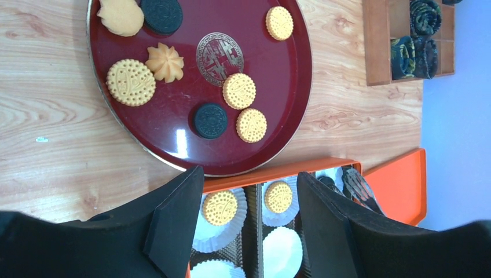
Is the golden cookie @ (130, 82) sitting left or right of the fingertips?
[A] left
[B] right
A
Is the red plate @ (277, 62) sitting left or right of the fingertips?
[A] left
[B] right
B
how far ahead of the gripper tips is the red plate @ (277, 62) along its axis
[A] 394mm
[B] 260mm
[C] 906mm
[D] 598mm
B
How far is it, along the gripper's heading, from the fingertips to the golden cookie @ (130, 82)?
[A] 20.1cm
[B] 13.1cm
B
